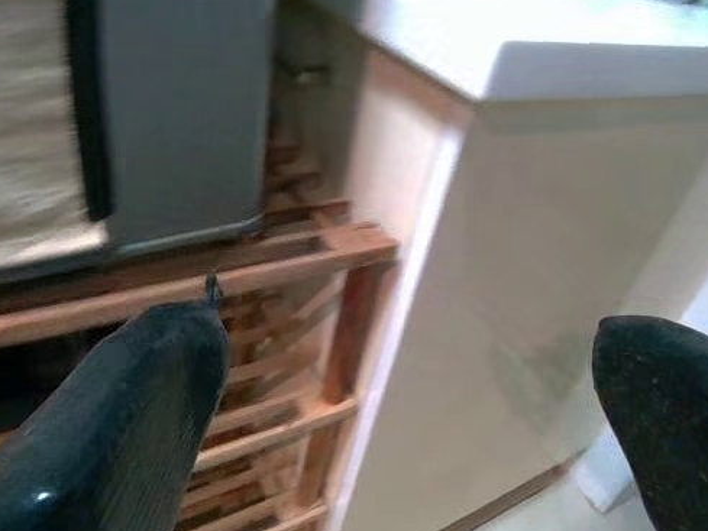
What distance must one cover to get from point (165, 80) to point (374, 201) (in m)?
0.201

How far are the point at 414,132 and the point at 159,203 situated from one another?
17.3 cm

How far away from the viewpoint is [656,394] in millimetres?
80

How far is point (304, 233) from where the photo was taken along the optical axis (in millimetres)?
428

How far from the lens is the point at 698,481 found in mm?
72

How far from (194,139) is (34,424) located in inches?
10.61

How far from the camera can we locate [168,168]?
0.316 meters

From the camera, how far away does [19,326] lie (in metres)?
0.307

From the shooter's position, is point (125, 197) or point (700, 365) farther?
point (125, 197)

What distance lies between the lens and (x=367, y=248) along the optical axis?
16.82 inches

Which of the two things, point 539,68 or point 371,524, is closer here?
point 539,68

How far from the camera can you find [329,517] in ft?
2.264

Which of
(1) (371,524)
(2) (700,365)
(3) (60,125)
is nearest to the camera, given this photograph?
(2) (700,365)

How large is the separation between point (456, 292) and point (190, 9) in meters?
0.299

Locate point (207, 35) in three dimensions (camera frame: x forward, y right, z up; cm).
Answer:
(28.7, -7.1, 11.2)

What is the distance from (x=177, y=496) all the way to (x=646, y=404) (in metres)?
0.069

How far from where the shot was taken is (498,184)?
1.345ft

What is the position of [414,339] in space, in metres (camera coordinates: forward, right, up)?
(0.498, 0.052, -0.064)

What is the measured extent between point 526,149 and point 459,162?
0.056 metres

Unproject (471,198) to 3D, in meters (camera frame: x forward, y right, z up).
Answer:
(0.405, 0.082, 0.046)

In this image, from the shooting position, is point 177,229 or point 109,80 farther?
point 177,229

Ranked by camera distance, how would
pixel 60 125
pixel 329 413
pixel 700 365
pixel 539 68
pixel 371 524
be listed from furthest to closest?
pixel 371 524 > pixel 329 413 > pixel 539 68 > pixel 60 125 > pixel 700 365

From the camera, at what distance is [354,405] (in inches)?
22.08
